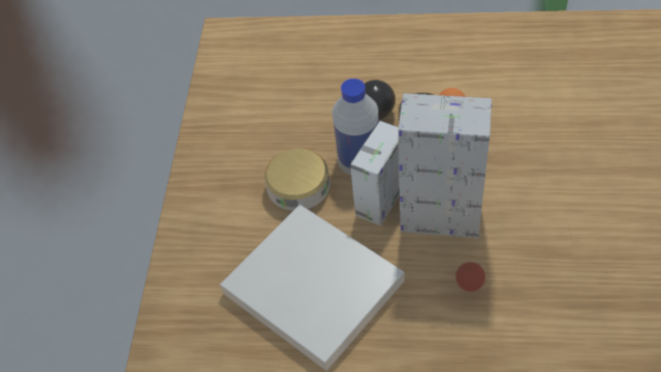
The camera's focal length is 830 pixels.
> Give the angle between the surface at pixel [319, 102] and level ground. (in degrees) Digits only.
0
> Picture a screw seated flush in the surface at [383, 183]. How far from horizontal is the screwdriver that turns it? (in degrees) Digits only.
0
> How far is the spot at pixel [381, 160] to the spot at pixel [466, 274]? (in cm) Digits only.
16.8
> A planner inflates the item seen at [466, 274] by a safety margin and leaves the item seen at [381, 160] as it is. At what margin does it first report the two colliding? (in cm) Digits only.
12.1
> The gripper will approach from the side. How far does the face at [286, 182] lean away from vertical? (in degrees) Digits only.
90
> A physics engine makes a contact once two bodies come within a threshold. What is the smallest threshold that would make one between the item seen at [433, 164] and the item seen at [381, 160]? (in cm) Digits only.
0.7
